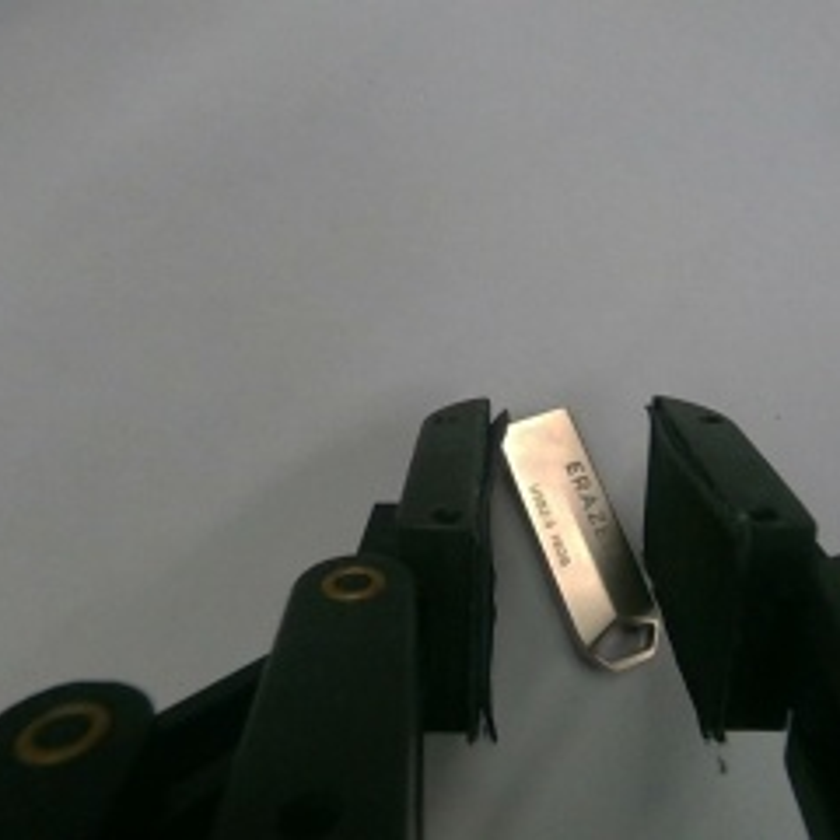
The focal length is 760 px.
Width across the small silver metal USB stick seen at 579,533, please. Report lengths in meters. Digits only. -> 0.012
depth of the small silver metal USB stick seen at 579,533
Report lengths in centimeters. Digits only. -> 11.2
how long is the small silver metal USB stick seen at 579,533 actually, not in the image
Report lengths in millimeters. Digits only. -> 39
